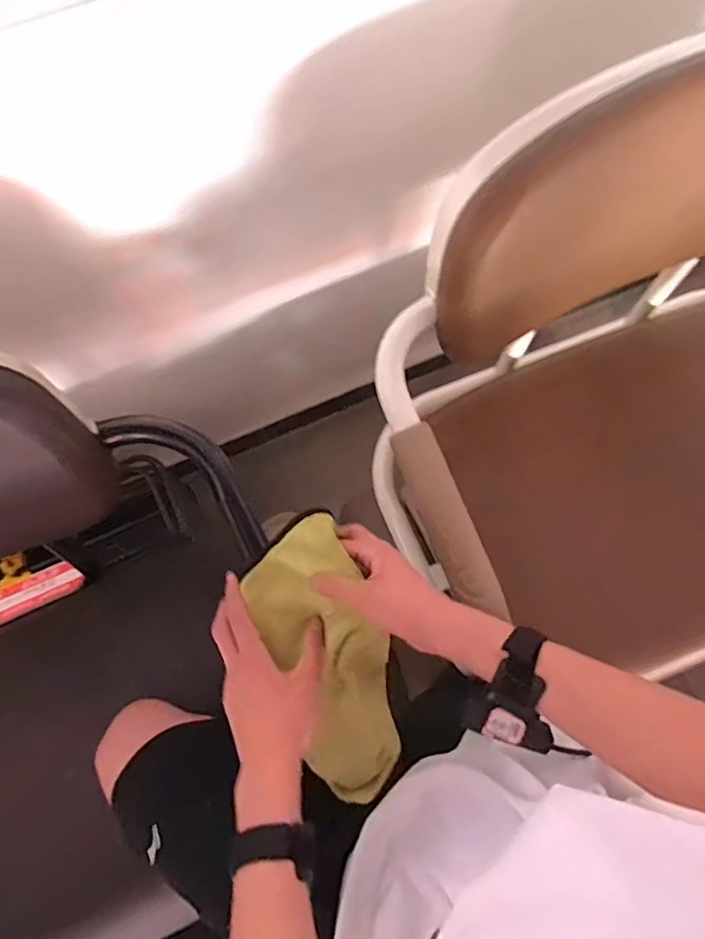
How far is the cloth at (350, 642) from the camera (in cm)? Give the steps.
Opposite edges: (283, 529), (381, 791)
Real size ~ 27.9 cm
Apparent size = sqrt((381 - 283)**2 + (791 - 529)**2) = 280 px
Focal length ~ 580 px
Distance from the camera = focal length * real size / apparent size = 580 * 27.9 / 280 = 57.8 cm
